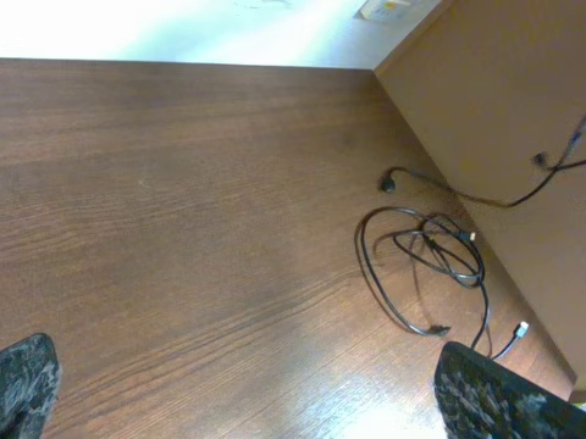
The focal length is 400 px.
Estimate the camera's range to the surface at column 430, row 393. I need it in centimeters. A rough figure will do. 59
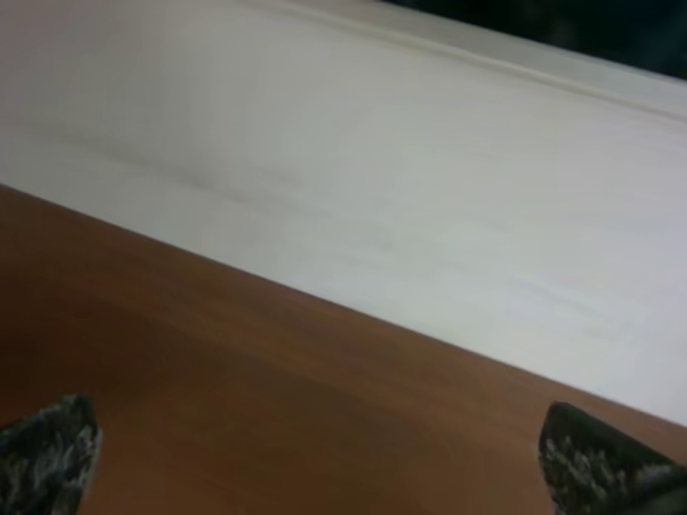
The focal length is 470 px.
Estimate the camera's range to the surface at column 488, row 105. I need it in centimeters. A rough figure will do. 50
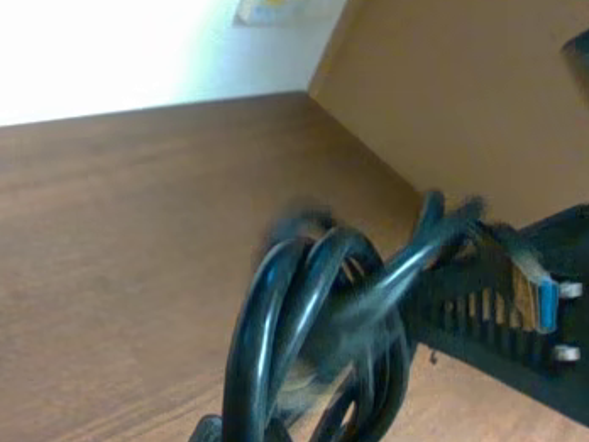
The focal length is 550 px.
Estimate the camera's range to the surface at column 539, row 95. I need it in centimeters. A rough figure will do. 79
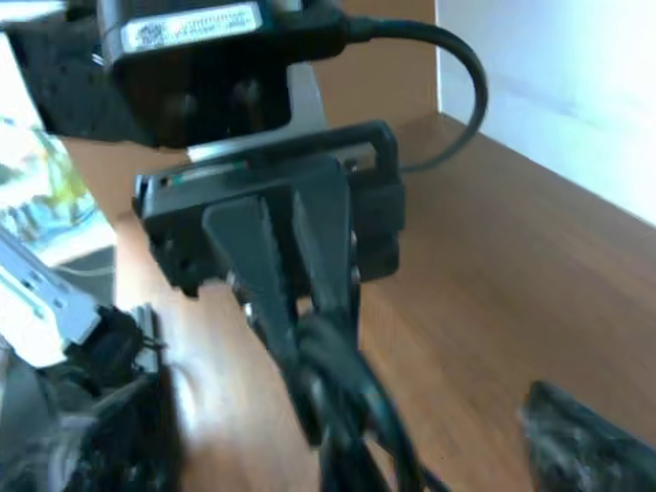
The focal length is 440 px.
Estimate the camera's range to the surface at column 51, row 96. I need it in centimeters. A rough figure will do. 22
